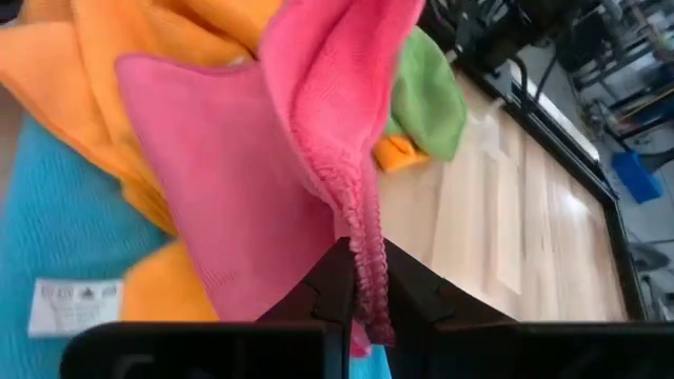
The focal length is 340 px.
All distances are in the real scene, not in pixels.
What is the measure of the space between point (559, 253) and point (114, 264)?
50.4 centimetres

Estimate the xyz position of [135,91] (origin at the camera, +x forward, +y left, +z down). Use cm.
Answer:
(16.9, 9.8, -5.0)

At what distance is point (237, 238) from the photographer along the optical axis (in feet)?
0.534

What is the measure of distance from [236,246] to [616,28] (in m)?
5.098

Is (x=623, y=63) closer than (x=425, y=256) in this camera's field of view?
No

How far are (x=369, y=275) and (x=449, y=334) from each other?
34mm

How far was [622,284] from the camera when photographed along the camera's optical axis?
52.4 centimetres

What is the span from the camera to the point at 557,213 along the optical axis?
501 mm

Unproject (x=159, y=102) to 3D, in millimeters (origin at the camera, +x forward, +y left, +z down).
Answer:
(173, 88, -45)

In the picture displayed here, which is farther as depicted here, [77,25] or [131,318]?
[77,25]

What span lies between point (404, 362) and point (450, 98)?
292 millimetres

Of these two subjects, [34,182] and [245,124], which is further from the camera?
[245,124]

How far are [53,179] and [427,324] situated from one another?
0.178 m

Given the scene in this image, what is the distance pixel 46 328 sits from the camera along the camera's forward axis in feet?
0.432

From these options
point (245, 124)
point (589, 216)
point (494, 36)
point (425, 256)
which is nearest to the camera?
point (245, 124)

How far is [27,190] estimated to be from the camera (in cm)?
15.2

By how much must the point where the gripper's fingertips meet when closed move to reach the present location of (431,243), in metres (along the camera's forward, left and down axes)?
(0.209, -0.080, 0.029)

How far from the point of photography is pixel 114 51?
186mm

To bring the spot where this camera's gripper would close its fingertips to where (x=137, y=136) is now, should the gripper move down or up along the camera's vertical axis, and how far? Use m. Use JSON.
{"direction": "up", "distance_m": 0.045}

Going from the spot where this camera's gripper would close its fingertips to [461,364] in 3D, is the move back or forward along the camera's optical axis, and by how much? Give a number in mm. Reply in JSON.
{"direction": "back", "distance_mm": 57}

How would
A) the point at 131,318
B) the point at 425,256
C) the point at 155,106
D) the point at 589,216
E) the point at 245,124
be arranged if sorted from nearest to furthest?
the point at 131,318 → the point at 155,106 → the point at 245,124 → the point at 425,256 → the point at 589,216

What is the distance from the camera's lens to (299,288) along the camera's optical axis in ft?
0.233

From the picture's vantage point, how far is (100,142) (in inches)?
6.77

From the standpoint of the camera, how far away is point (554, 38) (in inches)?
17.84

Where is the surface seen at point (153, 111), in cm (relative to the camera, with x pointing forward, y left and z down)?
(16.9, 8.9, -4.0)

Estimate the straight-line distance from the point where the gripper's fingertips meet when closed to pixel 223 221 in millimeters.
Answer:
83

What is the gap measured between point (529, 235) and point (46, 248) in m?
0.466
